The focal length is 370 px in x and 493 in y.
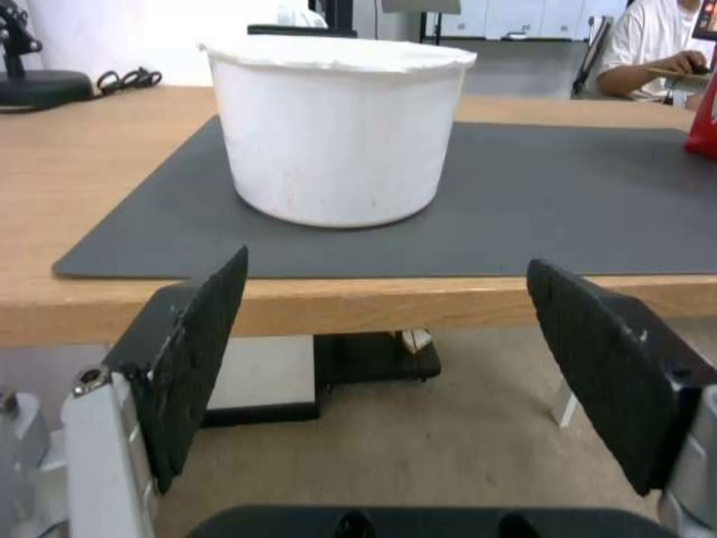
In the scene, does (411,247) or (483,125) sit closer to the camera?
(411,247)

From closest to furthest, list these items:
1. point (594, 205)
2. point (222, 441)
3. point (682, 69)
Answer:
point (594, 205) < point (222, 441) < point (682, 69)

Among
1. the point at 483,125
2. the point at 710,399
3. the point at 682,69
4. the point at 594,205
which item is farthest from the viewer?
the point at 682,69

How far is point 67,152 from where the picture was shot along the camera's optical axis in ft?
1.363

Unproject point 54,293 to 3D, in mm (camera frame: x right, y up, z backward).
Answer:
(-189, -10, -224)

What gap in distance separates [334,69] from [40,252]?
22.8 centimetres

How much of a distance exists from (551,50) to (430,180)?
3412 mm

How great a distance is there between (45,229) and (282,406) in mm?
945

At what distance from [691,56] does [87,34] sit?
2.174 meters

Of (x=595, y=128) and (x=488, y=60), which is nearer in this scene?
(x=595, y=128)

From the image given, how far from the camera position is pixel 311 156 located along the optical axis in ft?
0.859

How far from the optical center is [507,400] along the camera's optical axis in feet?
4.197

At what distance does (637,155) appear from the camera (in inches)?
19.55

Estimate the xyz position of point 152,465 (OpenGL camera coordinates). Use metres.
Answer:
(-0.045, -0.032, -0.079)

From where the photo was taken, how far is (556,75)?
3.112 meters

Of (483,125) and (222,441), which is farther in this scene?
(222,441)

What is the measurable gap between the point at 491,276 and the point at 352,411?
101.5 cm

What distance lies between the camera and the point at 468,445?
1.137 m

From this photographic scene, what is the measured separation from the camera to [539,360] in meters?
1.447

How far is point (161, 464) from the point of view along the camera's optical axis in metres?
0.081

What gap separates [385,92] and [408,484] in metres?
0.968

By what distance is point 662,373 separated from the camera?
0.073 m

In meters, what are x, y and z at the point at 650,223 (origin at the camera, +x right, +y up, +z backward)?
(0.267, 0.033, -0.326)
